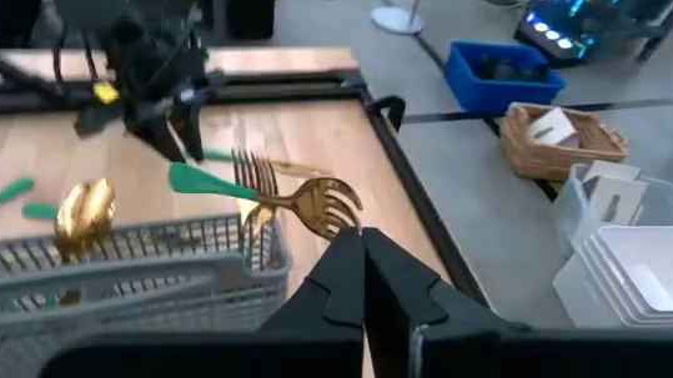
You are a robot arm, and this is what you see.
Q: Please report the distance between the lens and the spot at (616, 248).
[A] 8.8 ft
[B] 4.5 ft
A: B
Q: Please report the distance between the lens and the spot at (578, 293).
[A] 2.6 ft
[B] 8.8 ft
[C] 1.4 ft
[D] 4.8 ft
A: D
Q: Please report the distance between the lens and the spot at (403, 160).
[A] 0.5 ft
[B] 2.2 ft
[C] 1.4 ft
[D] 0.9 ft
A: B
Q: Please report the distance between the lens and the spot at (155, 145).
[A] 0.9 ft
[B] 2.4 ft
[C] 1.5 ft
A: C
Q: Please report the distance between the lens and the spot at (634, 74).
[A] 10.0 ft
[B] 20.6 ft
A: A
